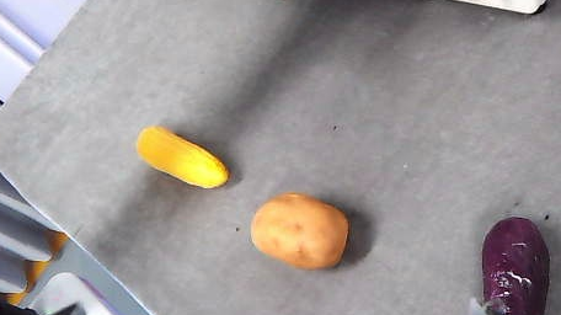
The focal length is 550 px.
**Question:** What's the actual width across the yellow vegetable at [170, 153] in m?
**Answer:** 0.038 m

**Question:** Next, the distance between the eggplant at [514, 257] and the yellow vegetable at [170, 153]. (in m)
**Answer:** 0.360 m

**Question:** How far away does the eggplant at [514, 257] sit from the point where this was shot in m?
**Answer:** 0.383 m

